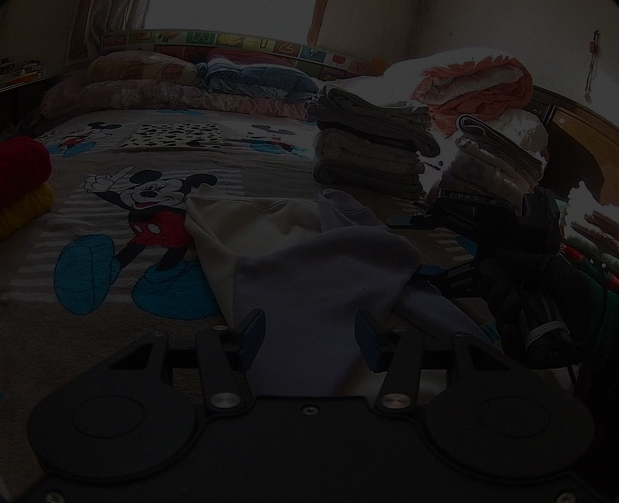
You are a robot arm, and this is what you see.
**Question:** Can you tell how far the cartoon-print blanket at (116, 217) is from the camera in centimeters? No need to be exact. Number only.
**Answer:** 30

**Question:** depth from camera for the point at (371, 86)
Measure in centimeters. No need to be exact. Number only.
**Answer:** 132

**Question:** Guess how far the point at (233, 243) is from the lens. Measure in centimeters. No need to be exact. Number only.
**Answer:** 31

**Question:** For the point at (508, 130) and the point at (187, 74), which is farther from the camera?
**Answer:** point at (187, 74)

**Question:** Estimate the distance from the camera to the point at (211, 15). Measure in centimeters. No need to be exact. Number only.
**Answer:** 115

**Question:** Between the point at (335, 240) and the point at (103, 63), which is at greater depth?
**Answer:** point at (103, 63)

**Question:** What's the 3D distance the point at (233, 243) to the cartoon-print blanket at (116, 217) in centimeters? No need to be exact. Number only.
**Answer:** 16

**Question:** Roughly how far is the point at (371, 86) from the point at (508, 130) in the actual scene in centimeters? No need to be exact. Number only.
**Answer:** 80

